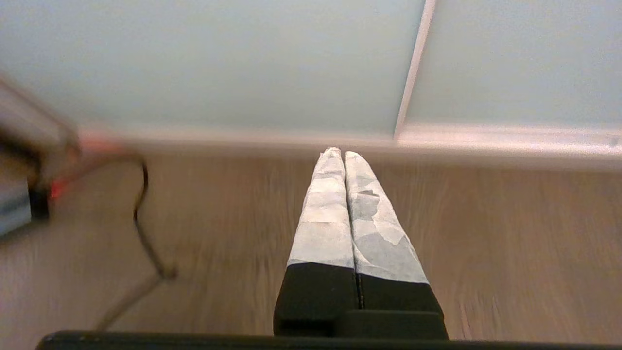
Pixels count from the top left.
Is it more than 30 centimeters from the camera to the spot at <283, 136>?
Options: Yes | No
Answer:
Yes
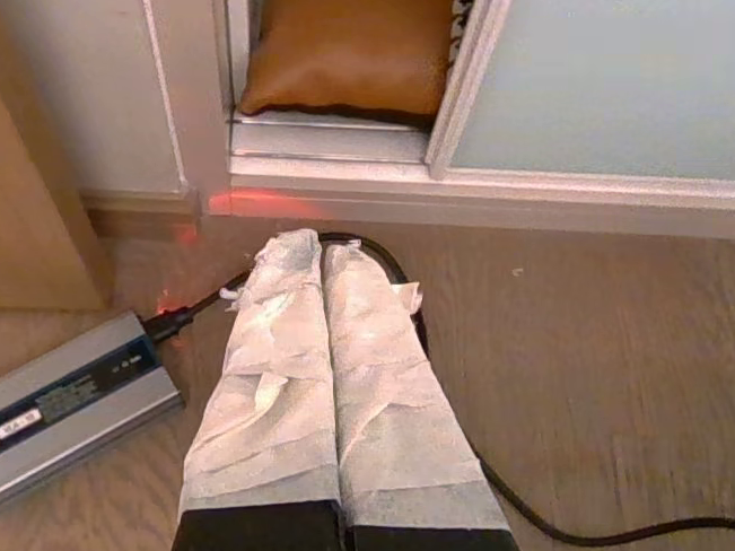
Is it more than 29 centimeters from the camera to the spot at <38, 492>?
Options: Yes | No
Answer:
Yes
